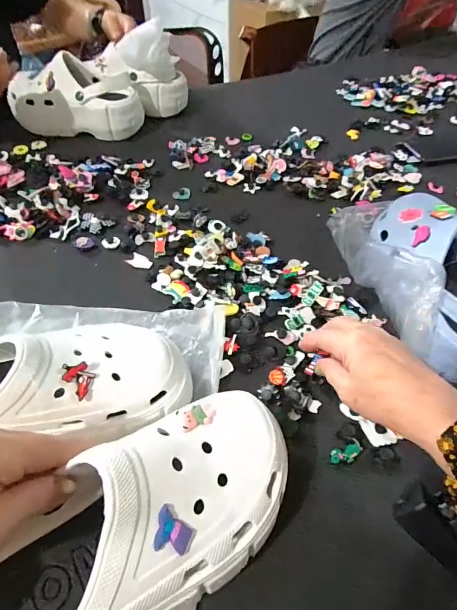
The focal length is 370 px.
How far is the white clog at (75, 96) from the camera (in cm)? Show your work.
Opposite edges: (6, 97), (143, 107)
Real span ≈ 25.7 cm
Span in pixels = √((143 − 6)² + (107 − 97)²) = 137 px
Distance = focal length × real span / span in pixels = 370 × 25.7 / 137 = 69.4 cm
